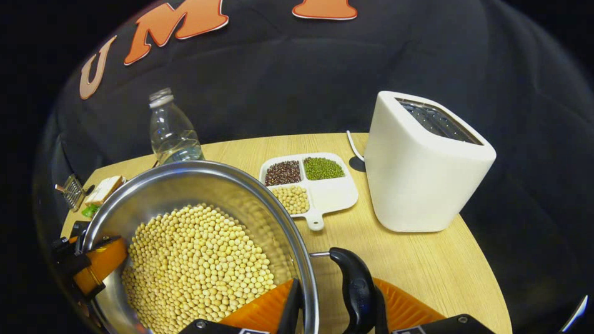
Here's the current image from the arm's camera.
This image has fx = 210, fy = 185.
How far from the camera would you say point (415,106) is (centimeters)? Reply in plain English.

The distance between the camera and point (415,106) comes out to 26.5 centimeters.

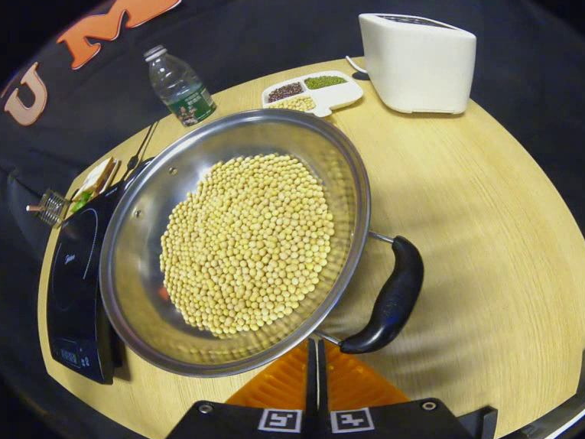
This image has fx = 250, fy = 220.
How far from the camera would you say point (329,319) is (centimeters)? Reply in plain English.

The distance between the camera and point (329,319) comes out to 17.0 centimeters.

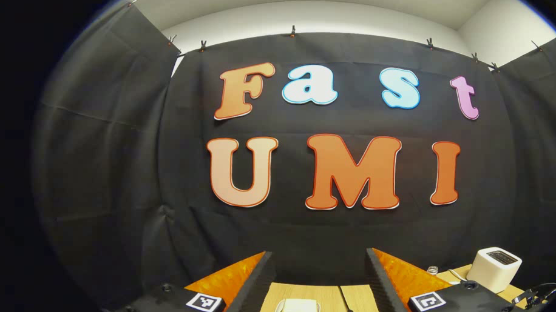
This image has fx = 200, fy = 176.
How far from the camera would you say point (373,111) is (centimeters)? Reply in plain English.

The distance between the camera and point (373,111) comes out to 67.5 centimeters.

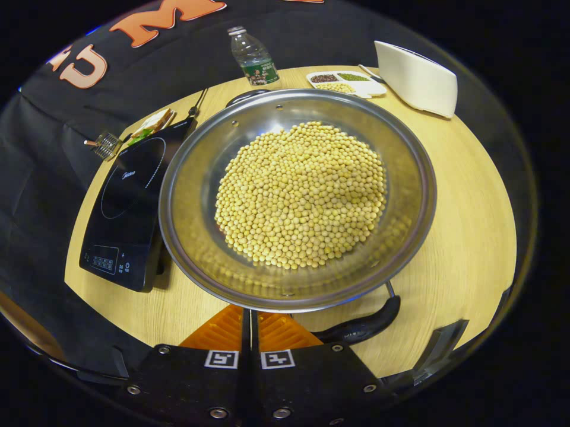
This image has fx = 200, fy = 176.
How far from the camera would you say point (218,333) is (centimeters)? Reply in plain English.

The distance between the camera and point (218,333) comes out to 8.2 centimeters.

